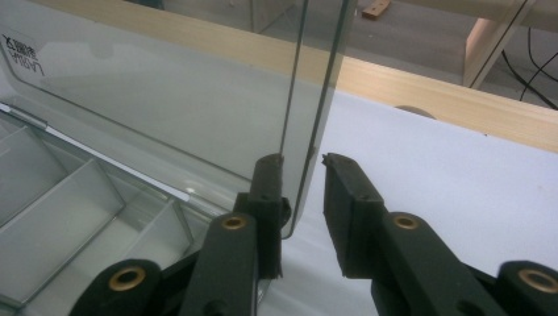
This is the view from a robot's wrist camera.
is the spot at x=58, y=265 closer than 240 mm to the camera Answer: yes
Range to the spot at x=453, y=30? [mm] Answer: About 1894 mm from the camera.
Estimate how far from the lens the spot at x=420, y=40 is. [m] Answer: 1.79 m, roughly.
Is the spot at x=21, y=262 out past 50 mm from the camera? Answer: yes
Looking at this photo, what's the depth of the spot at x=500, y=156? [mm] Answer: About 204 mm.
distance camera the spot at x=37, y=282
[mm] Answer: I'd say 132 mm.
